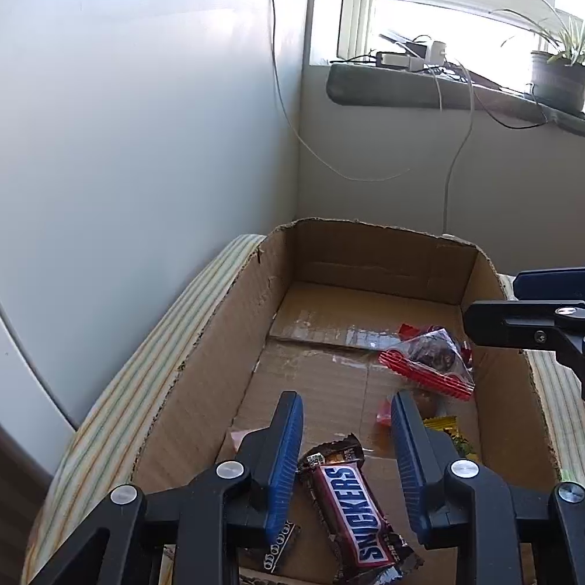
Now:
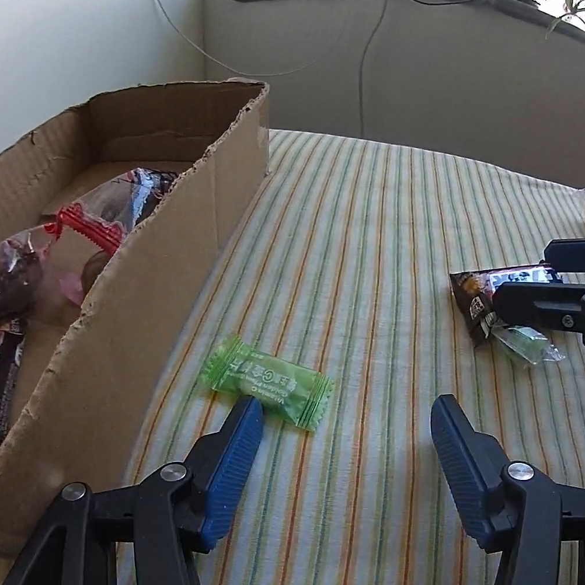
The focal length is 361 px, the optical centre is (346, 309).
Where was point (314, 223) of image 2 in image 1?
hidden
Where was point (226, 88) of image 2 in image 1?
[443, 244]
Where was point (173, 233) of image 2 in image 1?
[518, 392]
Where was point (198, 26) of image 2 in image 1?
[298, 122]
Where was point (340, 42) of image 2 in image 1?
[430, 155]
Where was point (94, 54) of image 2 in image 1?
[236, 149]
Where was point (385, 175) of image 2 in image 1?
hidden
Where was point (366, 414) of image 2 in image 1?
[583, 475]
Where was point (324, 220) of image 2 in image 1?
hidden
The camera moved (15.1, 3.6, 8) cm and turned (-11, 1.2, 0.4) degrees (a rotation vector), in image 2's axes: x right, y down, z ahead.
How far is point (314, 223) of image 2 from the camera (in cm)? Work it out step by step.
In image 1: hidden, so can't triangulate
Estimated depth ~ 19.9 cm
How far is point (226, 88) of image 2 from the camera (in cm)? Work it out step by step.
In image 1: (443, 244)
Lens distortion: too large to triangulate
Estimated depth ~ 19.3 cm
